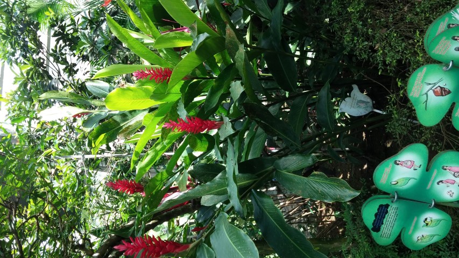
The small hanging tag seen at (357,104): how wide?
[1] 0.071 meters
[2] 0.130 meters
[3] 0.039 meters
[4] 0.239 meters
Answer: 2
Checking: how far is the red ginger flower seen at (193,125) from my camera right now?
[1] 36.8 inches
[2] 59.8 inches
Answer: 2
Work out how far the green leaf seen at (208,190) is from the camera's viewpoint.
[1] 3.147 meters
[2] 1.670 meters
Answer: 2
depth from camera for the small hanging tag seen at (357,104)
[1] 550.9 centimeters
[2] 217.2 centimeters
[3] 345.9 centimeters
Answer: 2
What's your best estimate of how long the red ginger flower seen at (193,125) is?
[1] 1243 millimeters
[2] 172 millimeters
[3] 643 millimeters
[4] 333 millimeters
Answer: 2
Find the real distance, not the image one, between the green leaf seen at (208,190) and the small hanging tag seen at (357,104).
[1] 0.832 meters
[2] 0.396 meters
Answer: 1
